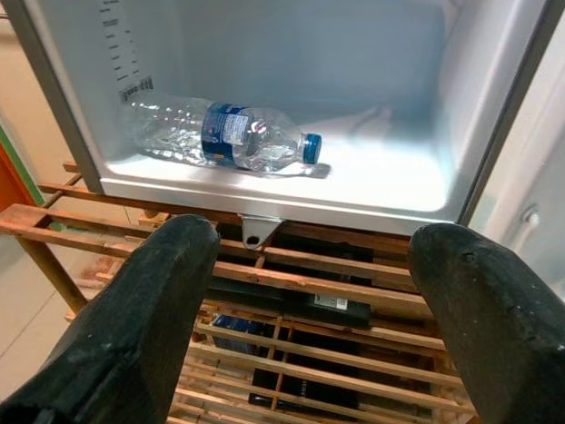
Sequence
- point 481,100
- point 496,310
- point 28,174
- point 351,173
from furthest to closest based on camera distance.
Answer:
point 28,174
point 351,173
point 481,100
point 496,310

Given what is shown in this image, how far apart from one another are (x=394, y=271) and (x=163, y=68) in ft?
1.142

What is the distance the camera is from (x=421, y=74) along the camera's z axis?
0.431 m

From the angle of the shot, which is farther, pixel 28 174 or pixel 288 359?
pixel 28 174

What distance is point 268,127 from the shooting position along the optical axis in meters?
0.349

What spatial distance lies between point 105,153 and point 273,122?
17.6 centimetres

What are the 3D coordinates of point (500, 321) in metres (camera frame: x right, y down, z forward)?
(0.038, 0.019, 0.064)

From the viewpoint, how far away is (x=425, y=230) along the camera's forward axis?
0.094 metres

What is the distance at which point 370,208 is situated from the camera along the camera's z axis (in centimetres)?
33.4

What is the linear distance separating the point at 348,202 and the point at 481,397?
0.874ft

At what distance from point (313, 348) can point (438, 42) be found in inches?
15.05

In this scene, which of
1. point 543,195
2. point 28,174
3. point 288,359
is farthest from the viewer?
point 28,174

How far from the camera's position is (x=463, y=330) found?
7.8cm

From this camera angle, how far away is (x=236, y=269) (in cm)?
32.8

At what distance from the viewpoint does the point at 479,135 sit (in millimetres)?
272

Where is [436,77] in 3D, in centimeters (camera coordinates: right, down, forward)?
(17.9, -15.6, 42.0)

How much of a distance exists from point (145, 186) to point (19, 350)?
793 mm

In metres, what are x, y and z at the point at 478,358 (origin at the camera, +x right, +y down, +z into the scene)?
(0.039, 0.029, 0.073)

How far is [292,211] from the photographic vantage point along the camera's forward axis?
1.152 feet

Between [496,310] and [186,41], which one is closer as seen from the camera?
[496,310]

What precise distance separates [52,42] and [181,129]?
12.7 cm

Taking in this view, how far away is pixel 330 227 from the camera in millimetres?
366

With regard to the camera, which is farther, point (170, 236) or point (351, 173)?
point (351, 173)
